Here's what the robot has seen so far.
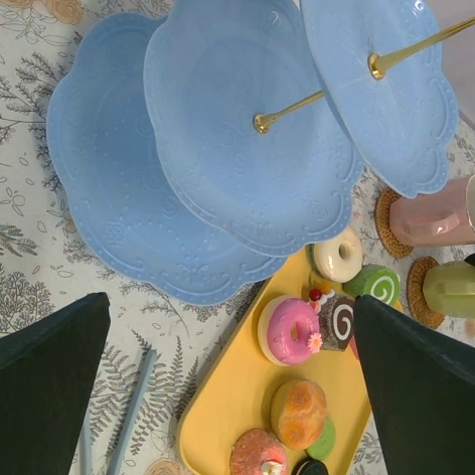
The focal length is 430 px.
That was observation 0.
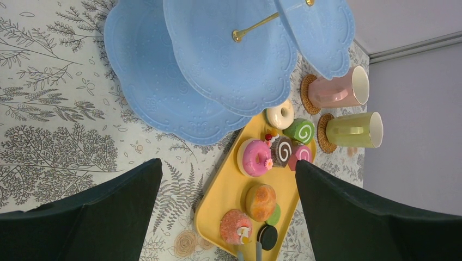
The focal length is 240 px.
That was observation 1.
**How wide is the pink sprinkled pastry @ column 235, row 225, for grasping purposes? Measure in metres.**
0.055 metres

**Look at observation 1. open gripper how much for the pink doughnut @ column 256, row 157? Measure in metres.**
0.062 metres

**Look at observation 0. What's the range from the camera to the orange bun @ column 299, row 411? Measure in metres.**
0.408 metres

